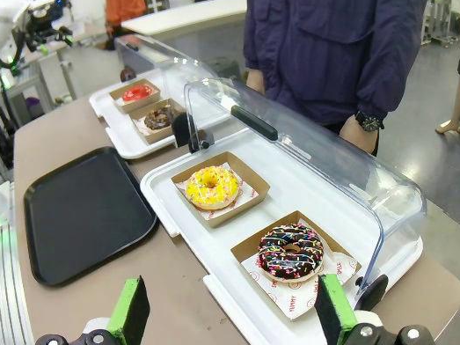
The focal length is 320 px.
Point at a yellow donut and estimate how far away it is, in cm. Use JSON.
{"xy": [213, 187], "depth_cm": 55.9}
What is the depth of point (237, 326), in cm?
37.1
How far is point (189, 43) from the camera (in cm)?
161.2
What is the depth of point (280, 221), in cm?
47.9
